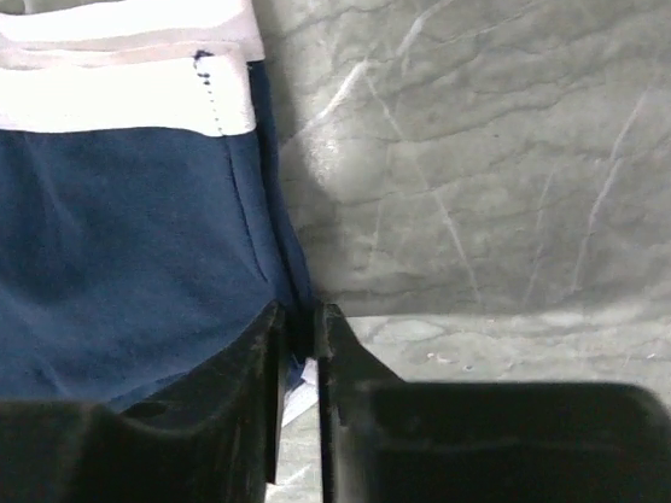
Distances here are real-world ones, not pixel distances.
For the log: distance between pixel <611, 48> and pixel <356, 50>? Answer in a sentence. The distance is about 50 mm.
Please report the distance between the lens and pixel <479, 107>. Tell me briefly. Maybe 112 mm.
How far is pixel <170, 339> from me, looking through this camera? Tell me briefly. Roughly 169 mm.
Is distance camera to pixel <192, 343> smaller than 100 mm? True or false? false
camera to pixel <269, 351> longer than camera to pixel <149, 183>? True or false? false
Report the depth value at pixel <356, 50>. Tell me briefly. Looks like 111 mm.
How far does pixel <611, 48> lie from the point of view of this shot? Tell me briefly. Estimated at 100 mm.
